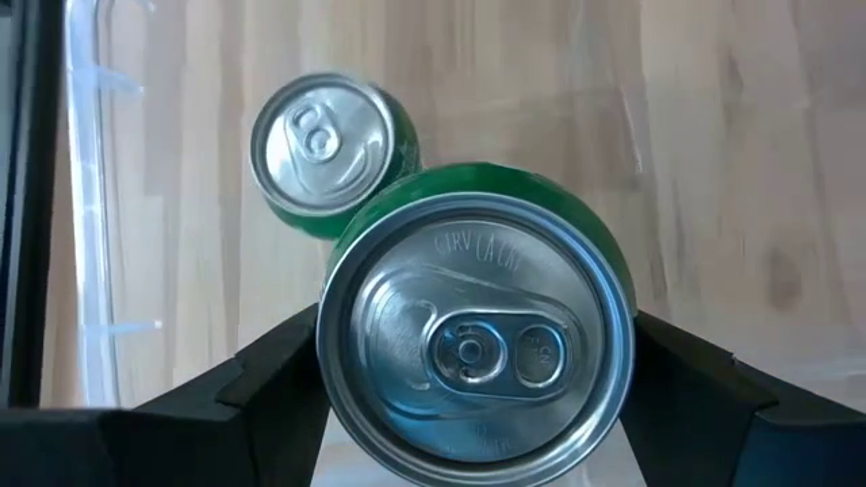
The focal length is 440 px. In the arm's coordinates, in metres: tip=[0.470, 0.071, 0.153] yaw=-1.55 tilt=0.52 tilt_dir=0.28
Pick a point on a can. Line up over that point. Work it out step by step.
Can: at (479, 310)
Going straight down, the gripper lands at: (476, 323)
Gap right in the image: about 0.002 m
Gap up in the image: about 0.003 m
Image right, in the arm's axes = (cos(yaw), sin(yaw)) = (cos(-1.55), sin(-1.55)) = (0.021, -1.000)
Image up, in the arm's axes = (-sin(yaw), cos(yaw)) = (1.000, 0.021)
Move = gap right * image right + gap up * image up = 0.002 * (0.021, -1.000) + 0.003 * (1.000, 0.021) = (0.003, -0.002) m
Target = tip + move = (0.470, 0.071) + (0.003, -0.002) = (0.473, 0.069) m
Length of the move = sqrt(0.003^2 + (-0.002)^2) = 0.004 m
Lined up before moving (within 0.02 m)? 0.004 < 0.02, so yes
